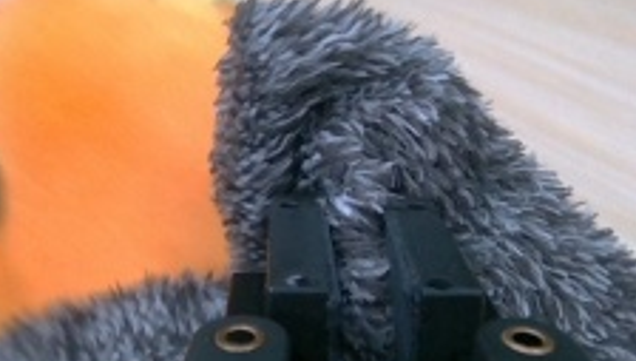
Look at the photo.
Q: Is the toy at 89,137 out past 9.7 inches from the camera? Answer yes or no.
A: no
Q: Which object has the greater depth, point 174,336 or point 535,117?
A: Point 535,117 sits farther back.
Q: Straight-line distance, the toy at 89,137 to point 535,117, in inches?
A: Approximately 8.6 inches.
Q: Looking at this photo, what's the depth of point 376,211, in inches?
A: It's 3.6 inches away.
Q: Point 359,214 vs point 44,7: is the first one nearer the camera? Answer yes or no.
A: yes
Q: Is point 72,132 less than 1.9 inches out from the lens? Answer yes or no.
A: no
